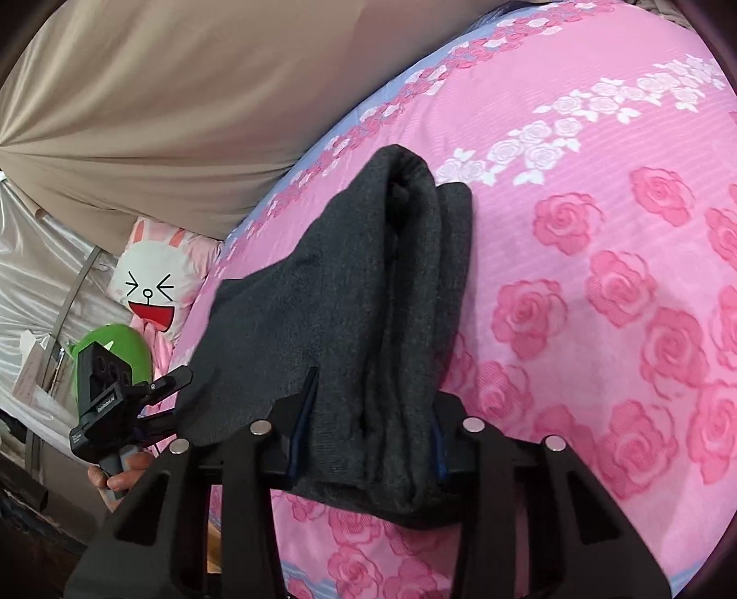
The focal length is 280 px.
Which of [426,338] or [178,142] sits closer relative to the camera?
[426,338]

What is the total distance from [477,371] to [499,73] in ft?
0.988

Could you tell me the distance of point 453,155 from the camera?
19.4cm

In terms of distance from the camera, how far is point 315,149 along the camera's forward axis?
523 millimetres

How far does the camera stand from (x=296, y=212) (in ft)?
1.316

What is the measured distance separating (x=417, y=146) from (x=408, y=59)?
0.331m

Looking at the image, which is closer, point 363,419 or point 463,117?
point 363,419

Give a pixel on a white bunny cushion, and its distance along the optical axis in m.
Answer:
(152,286), 0.709 m

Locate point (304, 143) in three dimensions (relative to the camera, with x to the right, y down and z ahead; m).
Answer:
(-0.133, -0.348, 0.546)

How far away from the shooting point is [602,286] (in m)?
0.086

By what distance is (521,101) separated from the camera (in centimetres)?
16.5

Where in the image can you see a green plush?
(115, 346)

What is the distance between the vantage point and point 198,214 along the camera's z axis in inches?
28.22

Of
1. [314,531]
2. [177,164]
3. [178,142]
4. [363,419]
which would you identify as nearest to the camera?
[363,419]

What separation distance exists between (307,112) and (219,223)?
476 mm

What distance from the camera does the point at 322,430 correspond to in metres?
0.093

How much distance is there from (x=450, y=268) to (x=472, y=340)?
0.036 meters

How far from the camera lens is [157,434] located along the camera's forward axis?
0.740 feet

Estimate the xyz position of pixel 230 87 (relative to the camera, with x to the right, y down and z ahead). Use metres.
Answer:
(-0.243, -0.387, 0.363)
